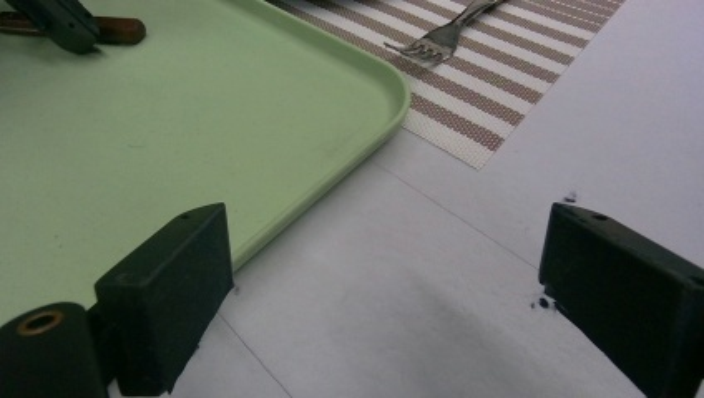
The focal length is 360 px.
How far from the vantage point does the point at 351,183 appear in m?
0.161

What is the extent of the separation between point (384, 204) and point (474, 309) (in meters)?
0.054

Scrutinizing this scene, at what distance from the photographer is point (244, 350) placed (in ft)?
0.393

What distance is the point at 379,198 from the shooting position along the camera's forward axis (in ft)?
0.512

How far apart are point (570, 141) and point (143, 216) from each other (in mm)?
200

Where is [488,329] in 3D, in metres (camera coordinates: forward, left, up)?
(0.125, -0.048, -0.045)

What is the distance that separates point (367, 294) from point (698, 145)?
18.1cm

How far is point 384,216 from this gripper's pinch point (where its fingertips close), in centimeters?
3.8

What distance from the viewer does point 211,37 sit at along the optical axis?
22.7 cm

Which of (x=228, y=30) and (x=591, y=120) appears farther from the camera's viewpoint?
(x=228, y=30)

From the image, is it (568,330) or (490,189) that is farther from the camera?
(490,189)

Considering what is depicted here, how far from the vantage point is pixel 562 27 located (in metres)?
0.234

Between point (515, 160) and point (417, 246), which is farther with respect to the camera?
point (515, 160)

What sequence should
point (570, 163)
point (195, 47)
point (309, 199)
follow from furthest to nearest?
point (195, 47) → point (570, 163) → point (309, 199)

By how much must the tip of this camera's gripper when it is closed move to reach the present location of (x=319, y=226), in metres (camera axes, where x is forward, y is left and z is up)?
(0.036, 0.022, -0.005)

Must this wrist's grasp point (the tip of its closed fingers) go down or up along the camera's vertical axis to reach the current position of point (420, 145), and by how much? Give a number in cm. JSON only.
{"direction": "up", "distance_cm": 3.2}

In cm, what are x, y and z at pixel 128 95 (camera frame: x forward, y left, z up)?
(19.6, 12.2, 5.6)

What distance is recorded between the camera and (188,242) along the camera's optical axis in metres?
0.072

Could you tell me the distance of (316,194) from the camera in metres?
0.145

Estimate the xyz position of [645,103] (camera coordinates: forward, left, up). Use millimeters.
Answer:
(193, -158, 51)

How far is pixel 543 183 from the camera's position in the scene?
16.1cm

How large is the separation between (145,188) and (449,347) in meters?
0.141

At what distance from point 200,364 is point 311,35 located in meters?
0.180

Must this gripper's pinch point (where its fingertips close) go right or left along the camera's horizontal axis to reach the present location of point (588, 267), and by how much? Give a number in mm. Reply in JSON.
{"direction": "right", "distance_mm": 42}

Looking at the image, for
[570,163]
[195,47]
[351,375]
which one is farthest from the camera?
[195,47]

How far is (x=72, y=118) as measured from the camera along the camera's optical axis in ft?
0.608

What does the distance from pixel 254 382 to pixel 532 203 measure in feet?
0.424
